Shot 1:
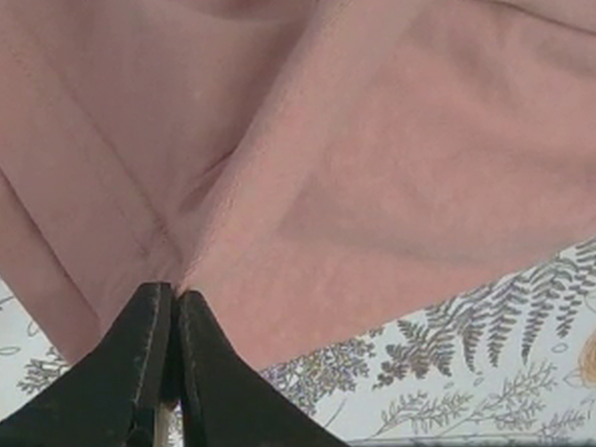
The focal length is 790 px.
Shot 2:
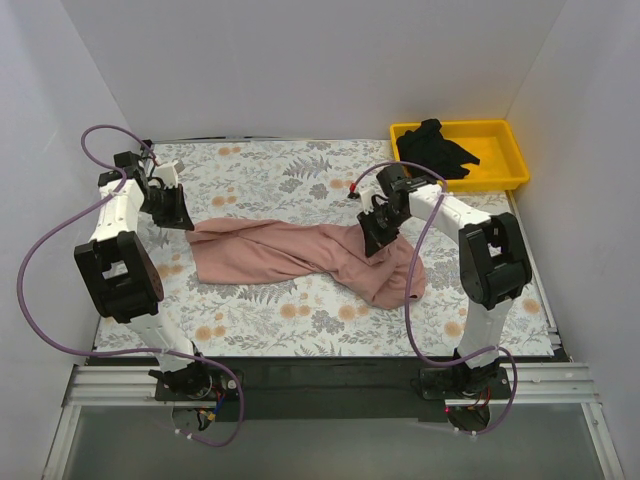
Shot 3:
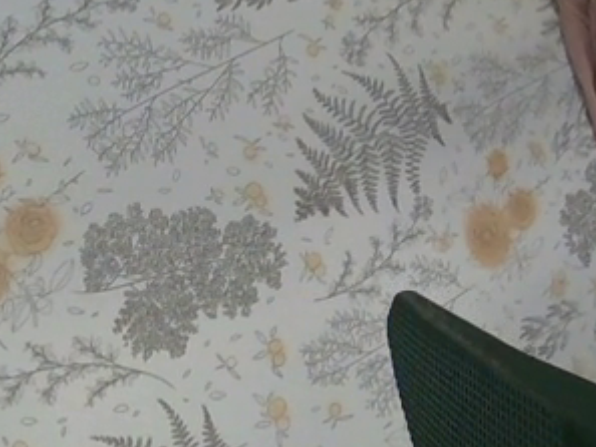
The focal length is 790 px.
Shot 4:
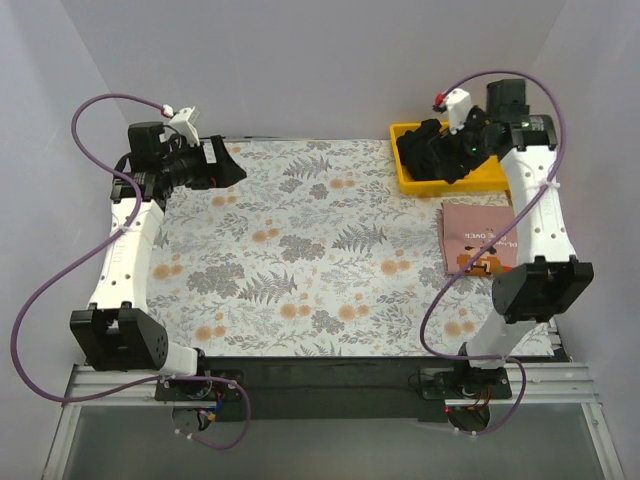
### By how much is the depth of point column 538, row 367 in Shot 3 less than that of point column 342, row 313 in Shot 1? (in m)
0.179 metres

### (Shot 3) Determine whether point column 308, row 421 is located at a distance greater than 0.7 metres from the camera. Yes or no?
no

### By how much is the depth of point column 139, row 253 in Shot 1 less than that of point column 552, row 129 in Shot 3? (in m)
0.427 metres

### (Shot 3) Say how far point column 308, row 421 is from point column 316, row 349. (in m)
0.044 metres

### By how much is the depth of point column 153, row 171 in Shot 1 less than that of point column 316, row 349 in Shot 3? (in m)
0.286 metres

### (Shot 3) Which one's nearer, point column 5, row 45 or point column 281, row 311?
point column 5, row 45

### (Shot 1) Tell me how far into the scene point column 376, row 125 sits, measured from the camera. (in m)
0.259 metres

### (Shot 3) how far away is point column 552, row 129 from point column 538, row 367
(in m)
0.571 metres

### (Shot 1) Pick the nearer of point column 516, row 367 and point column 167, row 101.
point column 167, row 101

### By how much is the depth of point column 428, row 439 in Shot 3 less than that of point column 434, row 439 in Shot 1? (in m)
0.245 metres

